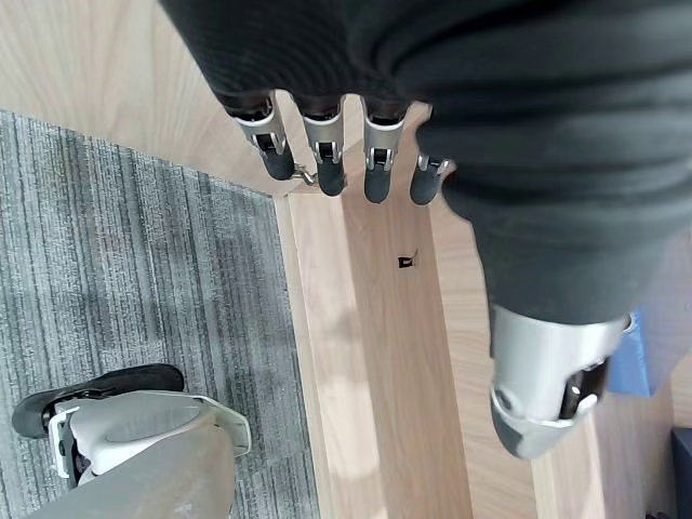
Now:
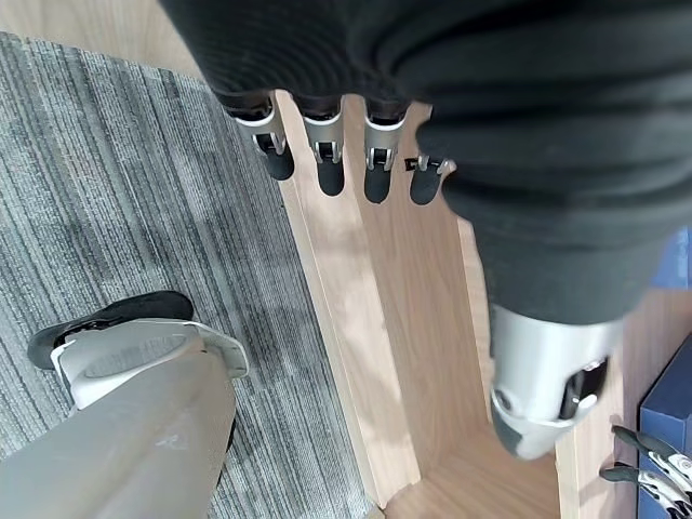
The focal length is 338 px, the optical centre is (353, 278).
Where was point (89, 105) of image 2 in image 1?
[131, 193]
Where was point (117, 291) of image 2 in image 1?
[114, 361]
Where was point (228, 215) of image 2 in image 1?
[235, 295]
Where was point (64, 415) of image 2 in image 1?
[27, 491]
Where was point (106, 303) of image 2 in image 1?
[101, 372]
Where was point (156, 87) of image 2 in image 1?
[192, 184]
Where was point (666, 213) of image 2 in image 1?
on the gripper
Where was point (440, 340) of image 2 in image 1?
[426, 436]
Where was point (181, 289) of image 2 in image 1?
[176, 363]
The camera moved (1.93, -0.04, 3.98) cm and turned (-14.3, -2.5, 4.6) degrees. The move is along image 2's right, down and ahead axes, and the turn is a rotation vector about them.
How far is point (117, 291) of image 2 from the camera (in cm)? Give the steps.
In image 1: (114, 361)
Lens distortion: small
With the camera's turn undone = (114, 361) rotated by (14.3, 2.5, -4.6) degrees = (147, 291)
Disparity in x = 147 - 117 = 30 px
Pixels from centre = 147 - 353 = -206 px
Depth = (focal length * move right - pixels from centre * move ahead) / disparity = (338 * 1.93 - (-206) * 3.98) / 30 = (652.34 - (-819.88)) / 30 = 1472.22 / 30 = 49.1 cm
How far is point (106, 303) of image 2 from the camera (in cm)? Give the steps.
In image 1: (101, 372)
Lens distortion: small
With the camera's turn undone = (101, 372) rotated by (14.3, 2.5, -4.6) degrees = (138, 302)
Disparity in x = 138 - 106 = 32 px
Pixels from centre = 138 - 353 = -215 px
Depth = (focal length * move right - pixels from centre * move ahead) / disparity = (338 * 1.93 - (-215) * 3.98) / 32 = (652.34 - (-855.7)) / 32 = 1508.04 / 32 = 47.1 cm
